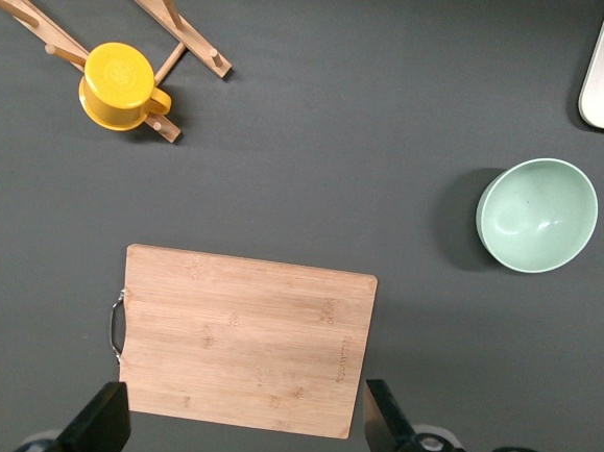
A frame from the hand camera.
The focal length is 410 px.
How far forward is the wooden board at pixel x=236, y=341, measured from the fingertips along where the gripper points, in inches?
The wooden board at pixel x=236, y=341 is 15 inches ahead.
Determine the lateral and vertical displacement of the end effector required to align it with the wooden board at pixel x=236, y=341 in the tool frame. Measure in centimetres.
You'd move 4 centimetres left and 9 centimetres down.
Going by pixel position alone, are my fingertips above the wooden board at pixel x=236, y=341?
No.
